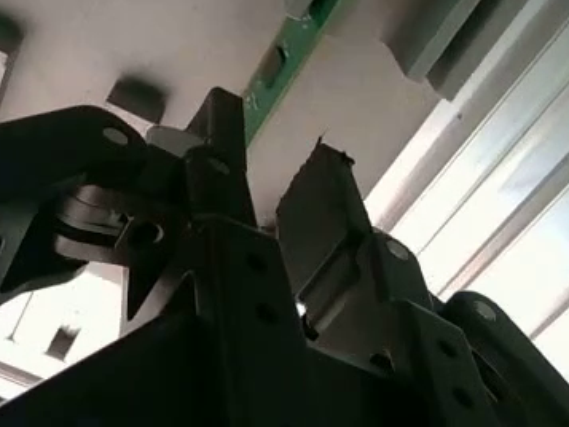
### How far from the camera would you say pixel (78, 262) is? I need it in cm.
Looks like 10.5 centimetres.

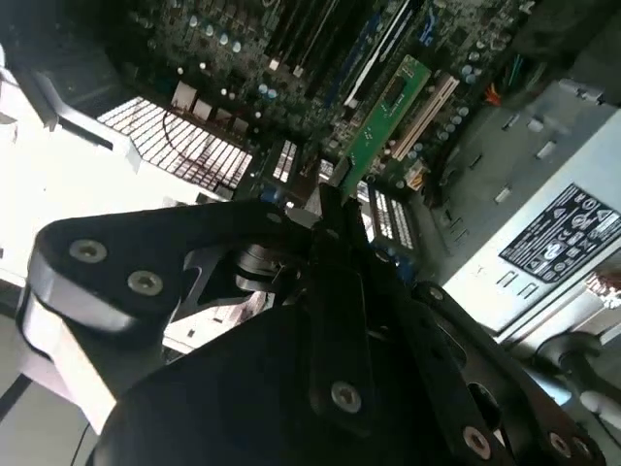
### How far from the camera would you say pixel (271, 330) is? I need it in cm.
Looks like 8.0 centimetres.

